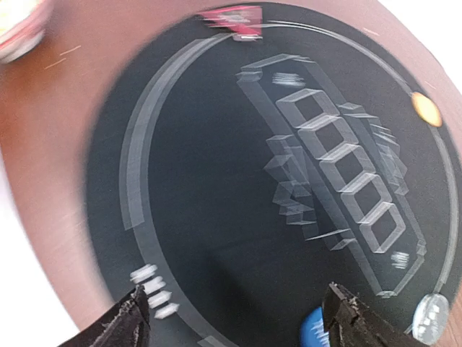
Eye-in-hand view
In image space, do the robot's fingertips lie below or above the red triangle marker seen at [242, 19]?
Below.

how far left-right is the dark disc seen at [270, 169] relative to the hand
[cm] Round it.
Right: 3 cm.

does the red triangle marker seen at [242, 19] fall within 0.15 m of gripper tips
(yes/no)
No.

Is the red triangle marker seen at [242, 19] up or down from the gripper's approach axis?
Up.

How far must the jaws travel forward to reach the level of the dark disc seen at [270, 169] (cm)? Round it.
13 cm.

